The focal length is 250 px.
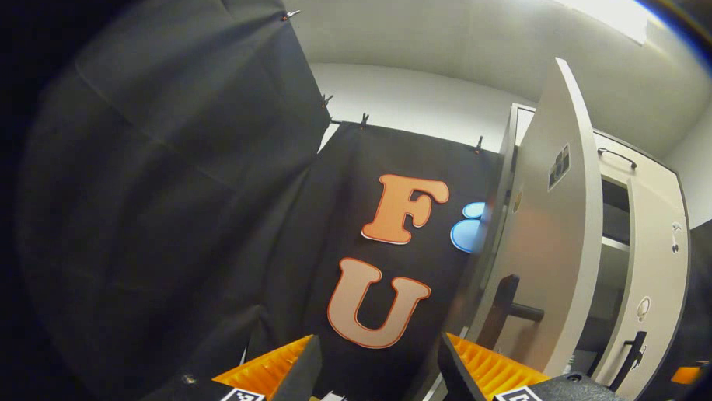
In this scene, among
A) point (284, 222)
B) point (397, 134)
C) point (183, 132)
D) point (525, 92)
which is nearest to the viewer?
point (183, 132)

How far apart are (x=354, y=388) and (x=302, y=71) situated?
132.8cm

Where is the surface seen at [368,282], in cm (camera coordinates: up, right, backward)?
(-30.1, 3.6, -76.6)

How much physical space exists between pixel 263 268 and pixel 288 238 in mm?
158

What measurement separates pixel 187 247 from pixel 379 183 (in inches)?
28.08

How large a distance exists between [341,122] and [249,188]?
712 mm

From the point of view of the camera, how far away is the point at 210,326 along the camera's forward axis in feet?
1.81

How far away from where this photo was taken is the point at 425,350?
610 millimetres

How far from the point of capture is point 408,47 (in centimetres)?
169.2

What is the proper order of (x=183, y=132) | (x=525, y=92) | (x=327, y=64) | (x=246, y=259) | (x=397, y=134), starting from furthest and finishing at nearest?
(x=327, y=64), (x=525, y=92), (x=397, y=134), (x=246, y=259), (x=183, y=132)

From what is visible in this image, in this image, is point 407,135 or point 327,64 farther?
point 327,64

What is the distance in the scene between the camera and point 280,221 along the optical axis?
845 millimetres

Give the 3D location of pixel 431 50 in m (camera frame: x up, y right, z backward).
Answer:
(1.410, 0.553, -1.601)

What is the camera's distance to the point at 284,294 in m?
0.77

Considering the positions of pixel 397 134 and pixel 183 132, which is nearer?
pixel 183 132

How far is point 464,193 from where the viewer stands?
852 mm

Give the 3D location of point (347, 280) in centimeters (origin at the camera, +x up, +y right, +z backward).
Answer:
(-30.2, -3.1, -78.5)

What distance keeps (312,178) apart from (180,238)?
1.976 feet

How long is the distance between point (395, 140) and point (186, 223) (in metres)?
0.90

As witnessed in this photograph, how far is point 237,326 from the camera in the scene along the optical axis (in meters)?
0.64

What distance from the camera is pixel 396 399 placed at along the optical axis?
0.54 m

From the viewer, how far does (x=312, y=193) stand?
963 mm

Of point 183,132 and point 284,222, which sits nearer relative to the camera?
point 183,132
